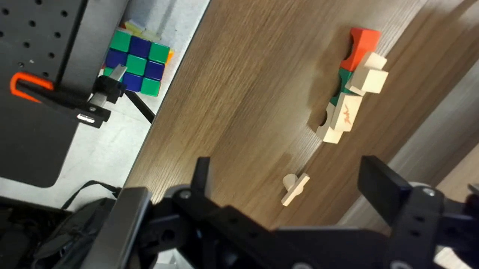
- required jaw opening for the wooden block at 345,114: 3 centimeters
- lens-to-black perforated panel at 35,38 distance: 32 centimeters
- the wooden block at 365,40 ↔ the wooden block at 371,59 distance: 3 centimeters
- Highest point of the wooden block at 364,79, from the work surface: 8 centimeters
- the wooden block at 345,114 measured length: 6 centimeters
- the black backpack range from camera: 113 centimeters
